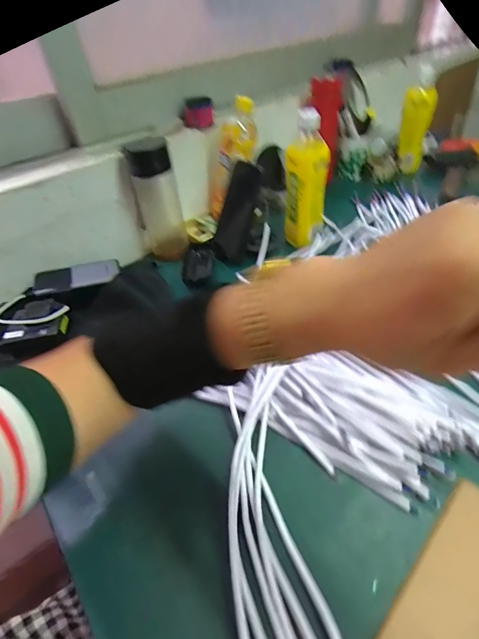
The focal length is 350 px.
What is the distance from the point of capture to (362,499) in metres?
0.331

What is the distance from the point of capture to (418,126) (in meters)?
0.806

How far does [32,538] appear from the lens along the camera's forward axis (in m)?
0.928

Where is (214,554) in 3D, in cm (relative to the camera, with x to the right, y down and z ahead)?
(-2.3, 21.7, 32.2)

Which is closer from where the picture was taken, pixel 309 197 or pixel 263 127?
pixel 309 197

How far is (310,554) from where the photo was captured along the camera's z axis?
0.302 metres

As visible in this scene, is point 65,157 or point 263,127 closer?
point 65,157

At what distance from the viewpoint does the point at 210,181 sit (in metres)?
0.704

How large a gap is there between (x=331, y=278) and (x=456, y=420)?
28.7cm

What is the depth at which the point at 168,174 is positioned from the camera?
0.578 metres

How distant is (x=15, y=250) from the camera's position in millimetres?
558

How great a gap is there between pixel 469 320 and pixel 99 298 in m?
0.544

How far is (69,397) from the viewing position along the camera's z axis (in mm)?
281

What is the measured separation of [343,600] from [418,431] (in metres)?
0.155

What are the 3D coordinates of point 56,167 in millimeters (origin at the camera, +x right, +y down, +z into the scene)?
(-300, -249, 572)

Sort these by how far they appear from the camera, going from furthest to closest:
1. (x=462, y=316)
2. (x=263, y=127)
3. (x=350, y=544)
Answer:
1. (x=263, y=127)
2. (x=350, y=544)
3. (x=462, y=316)

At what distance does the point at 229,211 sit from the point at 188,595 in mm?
557

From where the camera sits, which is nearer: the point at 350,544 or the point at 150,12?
the point at 350,544

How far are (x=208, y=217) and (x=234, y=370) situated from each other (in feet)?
1.767

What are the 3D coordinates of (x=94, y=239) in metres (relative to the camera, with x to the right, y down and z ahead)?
(-0.259, -0.143, 0.620)

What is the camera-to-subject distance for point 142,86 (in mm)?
672

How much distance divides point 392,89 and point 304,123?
59.5cm

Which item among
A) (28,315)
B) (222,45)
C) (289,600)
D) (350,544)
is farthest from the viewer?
(222,45)
